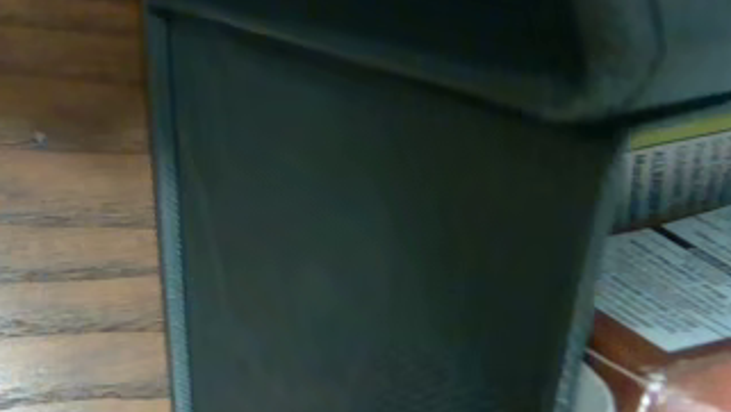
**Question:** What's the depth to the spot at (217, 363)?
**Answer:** 13.1 centimeters, roughly.

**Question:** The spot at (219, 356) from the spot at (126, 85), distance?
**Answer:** My estimate is 5.0 centimeters.

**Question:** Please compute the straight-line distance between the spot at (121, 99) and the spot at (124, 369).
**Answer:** Close to 5.1 centimeters.

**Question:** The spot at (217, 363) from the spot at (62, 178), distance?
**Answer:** Just about 4.3 centimeters.

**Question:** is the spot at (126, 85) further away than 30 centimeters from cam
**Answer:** no

